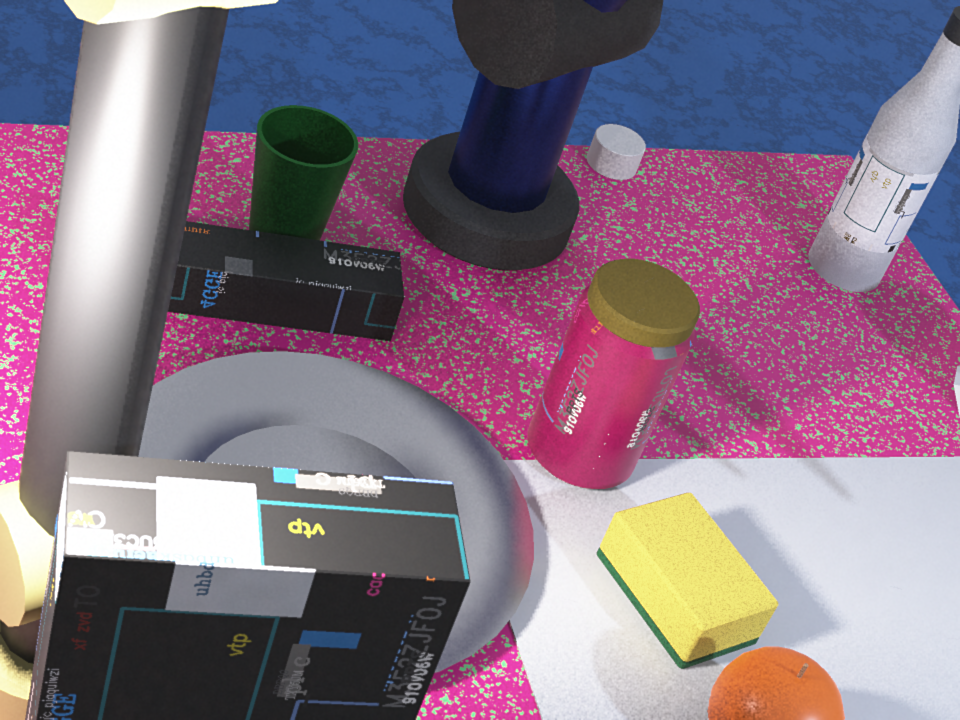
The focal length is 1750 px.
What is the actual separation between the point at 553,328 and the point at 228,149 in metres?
0.275

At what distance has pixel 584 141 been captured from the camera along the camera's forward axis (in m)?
2.684

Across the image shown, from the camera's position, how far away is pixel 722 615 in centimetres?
100.3

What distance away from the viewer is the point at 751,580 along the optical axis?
1030 millimetres

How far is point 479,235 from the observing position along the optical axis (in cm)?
122.9

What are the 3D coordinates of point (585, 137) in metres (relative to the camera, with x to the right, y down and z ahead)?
(0.163, -0.343, 2.693)

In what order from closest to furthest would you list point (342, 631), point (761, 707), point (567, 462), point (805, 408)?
1. point (342, 631)
2. point (761, 707)
3. point (567, 462)
4. point (805, 408)

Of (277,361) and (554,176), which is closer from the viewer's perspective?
(277,361)

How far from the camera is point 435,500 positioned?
0.758 metres

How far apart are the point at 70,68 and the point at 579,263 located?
4.575 feet

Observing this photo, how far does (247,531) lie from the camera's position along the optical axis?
2.352 ft

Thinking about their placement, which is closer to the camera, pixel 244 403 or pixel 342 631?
pixel 342 631

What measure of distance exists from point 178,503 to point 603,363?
0.379 meters

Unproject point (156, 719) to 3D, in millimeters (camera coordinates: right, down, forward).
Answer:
(-142, 157, 765)

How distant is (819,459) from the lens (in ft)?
3.906

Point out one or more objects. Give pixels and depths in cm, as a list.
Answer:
- jar [613,373]: 103.8 cm
- cup [293,183]: 114.1 cm

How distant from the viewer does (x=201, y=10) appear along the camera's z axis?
2.043 ft

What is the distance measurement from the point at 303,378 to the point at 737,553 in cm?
28.9
